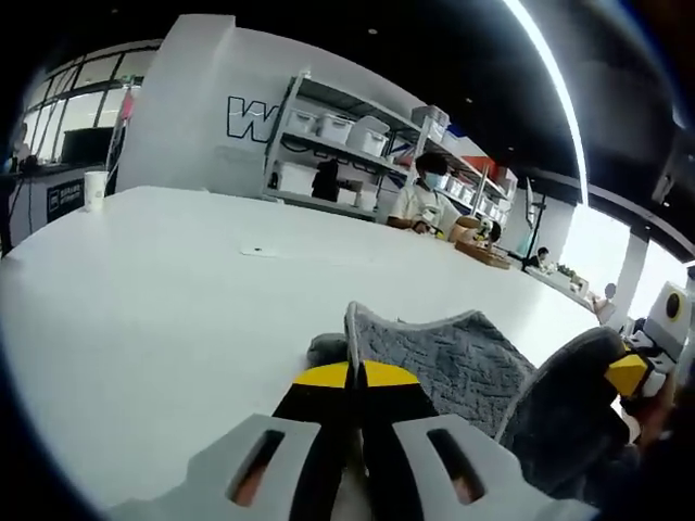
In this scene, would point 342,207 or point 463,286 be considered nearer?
point 463,286

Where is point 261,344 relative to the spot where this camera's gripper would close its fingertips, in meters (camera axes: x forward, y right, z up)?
(0.041, -0.069, -0.017)

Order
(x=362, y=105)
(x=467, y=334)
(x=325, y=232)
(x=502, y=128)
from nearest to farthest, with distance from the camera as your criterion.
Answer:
(x=467, y=334) < (x=325, y=232) < (x=362, y=105) < (x=502, y=128)

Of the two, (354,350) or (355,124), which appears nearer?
(354,350)

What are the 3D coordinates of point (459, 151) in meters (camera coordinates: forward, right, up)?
(3.430, 1.930, 1.939)

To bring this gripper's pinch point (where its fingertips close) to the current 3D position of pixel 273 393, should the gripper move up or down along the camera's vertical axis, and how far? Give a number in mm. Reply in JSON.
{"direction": "down", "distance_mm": 36}

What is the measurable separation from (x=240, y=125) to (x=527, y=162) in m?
4.93

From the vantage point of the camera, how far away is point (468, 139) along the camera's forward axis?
3.41 metres

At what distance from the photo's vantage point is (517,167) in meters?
3.70

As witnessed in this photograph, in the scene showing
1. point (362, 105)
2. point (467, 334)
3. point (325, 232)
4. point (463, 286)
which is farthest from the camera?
point (362, 105)

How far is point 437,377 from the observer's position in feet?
0.53

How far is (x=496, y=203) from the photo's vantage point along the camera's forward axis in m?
4.09

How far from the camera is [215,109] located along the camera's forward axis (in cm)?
168.7

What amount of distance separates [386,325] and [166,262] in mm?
267

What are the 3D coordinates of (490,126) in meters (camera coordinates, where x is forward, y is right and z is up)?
(2.740, 2.244, 2.165)

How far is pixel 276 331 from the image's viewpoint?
0.19 meters

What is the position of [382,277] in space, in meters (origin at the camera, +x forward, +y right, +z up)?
(0.404, 0.056, -0.030)

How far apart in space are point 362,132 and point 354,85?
98.4cm

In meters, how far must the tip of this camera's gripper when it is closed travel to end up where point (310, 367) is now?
0.06

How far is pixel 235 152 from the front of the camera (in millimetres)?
1501

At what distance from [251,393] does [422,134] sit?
9.046 ft

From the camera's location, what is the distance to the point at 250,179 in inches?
64.13

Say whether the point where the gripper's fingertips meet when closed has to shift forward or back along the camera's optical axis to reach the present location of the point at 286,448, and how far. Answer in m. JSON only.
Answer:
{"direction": "back", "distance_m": 0.078}

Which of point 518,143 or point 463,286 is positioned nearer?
point 463,286

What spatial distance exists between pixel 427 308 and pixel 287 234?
325 mm

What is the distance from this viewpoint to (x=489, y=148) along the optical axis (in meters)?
3.45

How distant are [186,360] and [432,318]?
290 mm
